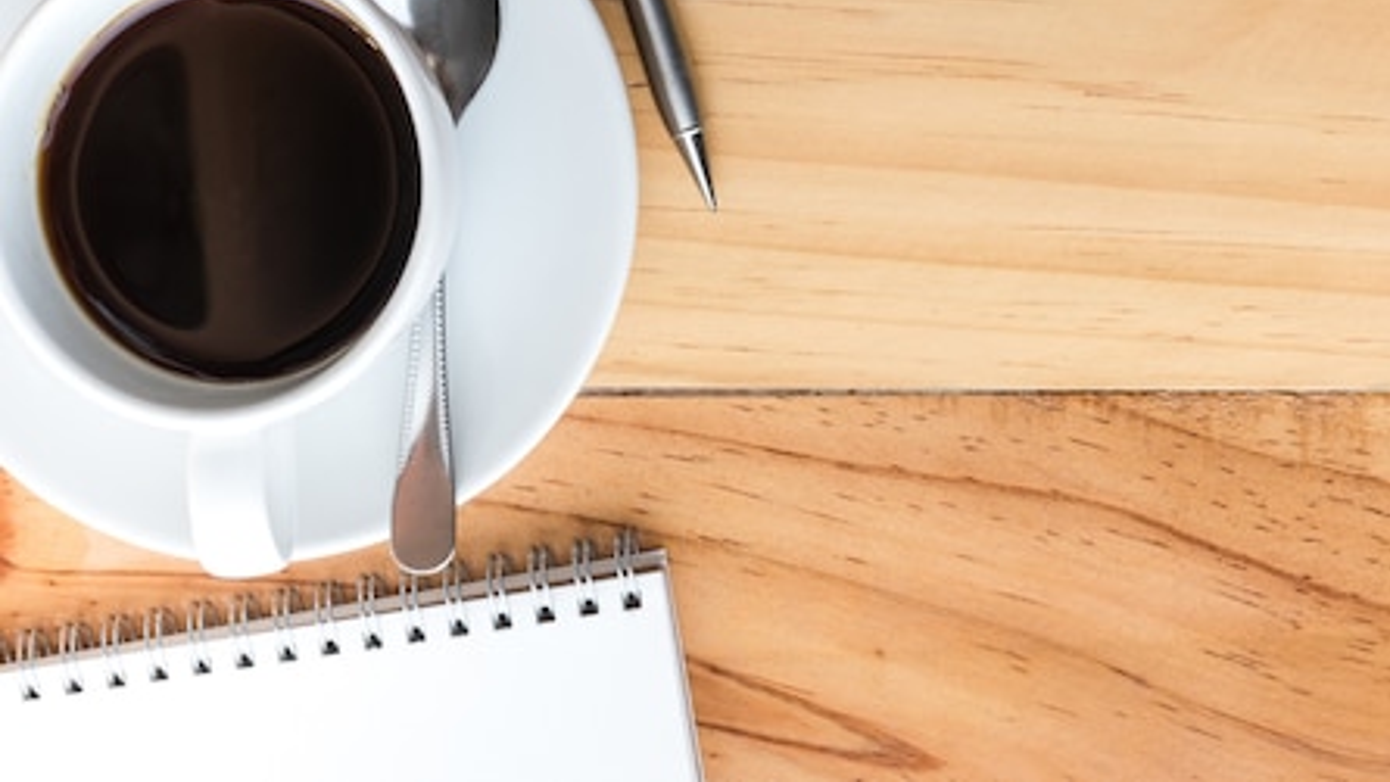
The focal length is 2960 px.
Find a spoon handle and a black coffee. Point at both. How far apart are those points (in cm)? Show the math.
Spoon handle: pixel (425, 453), depth: about 58.2 cm
Black coffee: pixel (232, 185), depth: about 57.6 cm
Difference across the image: about 6.4 cm
Depth difference = 58.2 - 57.6 = 0.6 cm
Total distance = sqrt(difference across the image^2 + depth difference^2) = sqrt(6.4^2 + 0.6^2) = 6.4 cm
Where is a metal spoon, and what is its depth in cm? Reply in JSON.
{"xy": [459, 63], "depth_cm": 57.7}
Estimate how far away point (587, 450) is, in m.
0.627
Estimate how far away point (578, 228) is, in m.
0.588
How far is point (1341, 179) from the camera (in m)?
0.621
